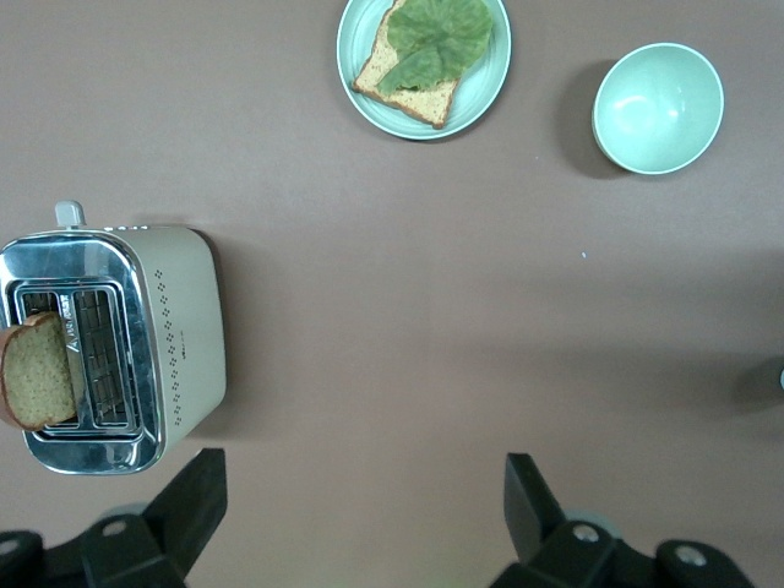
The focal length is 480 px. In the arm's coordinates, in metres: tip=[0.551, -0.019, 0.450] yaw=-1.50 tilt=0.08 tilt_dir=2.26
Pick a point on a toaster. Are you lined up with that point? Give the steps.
Toaster: at (131, 290)
Where the gripper would land: (410, 300)
Offset right in the picture ≈ -0.256 m
Offset up in the picture ≈ 0.037 m
Picture right, in the arm's axes = (cos(yaw), sin(yaw)) = (cos(-1.50), sin(-1.50)) = (0.071, -0.997)
Picture up, in the arm's axes = (-sin(yaw), cos(yaw)) = (0.997, 0.071)
Move = offset right · picture right + offset up · picture up = -0.256 · (0.071, -0.997) + 0.037 · (0.997, 0.071) = (0.019, 0.258) m
Goal = tip + move = (0.551, -0.019) + (0.019, 0.258) = (0.570, 0.239) m
Length of the move = √(0.019² + 0.258²) = 0.259 m
Lined up (within 0.02 m)? 0.259 ≥ 0.02, so no
